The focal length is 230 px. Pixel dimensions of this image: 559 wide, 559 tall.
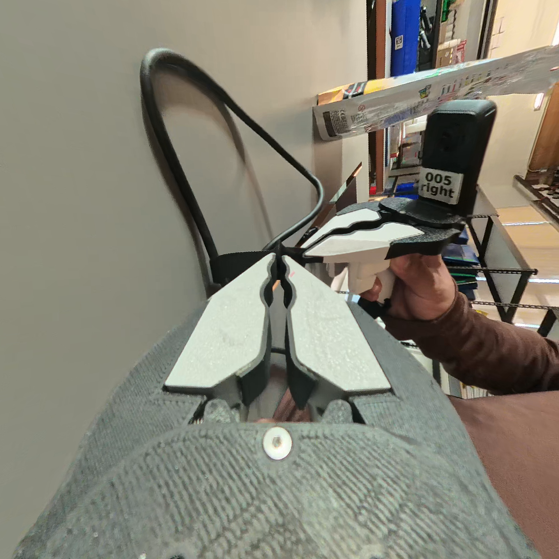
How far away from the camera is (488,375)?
0.322m

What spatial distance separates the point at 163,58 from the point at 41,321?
0.162 meters

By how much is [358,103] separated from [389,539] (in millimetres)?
451

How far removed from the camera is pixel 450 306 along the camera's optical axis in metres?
0.264

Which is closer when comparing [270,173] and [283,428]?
[283,428]

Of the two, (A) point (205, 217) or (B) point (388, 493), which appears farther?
(A) point (205, 217)

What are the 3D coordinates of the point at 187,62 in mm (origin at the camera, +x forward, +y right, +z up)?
(158, -62, 146)

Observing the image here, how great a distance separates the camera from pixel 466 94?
356 millimetres

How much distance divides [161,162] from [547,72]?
55.9 cm

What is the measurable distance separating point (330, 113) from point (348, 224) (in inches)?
11.29

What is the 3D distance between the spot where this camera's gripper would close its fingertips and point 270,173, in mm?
169

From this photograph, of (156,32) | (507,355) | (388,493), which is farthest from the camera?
(507,355)

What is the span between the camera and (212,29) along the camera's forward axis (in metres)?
0.187

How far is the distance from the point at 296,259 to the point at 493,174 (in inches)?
261.53

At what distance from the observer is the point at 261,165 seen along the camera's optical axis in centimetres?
26.2

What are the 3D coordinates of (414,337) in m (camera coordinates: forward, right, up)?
(0.303, 0.174, -0.075)

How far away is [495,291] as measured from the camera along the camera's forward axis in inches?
99.44

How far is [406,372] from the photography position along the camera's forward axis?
0.069m

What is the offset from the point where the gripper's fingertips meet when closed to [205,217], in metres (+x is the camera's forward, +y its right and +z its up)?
(0.042, -0.061, 0.036)

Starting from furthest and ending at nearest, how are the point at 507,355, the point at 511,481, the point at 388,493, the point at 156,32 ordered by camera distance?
the point at 507,355 → the point at 511,481 → the point at 156,32 → the point at 388,493

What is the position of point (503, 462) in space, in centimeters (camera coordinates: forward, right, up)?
(20.5, 19.5, -16.0)

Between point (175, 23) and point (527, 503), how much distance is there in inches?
17.04

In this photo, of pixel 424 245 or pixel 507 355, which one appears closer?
pixel 424 245

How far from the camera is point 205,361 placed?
0.071 meters

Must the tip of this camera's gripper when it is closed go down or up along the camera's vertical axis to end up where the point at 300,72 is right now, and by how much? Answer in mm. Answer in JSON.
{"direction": "up", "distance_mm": 280}

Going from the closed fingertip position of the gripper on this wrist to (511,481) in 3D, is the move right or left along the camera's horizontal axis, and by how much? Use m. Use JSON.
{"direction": "right", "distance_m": 0.190}

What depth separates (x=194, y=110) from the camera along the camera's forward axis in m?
0.177
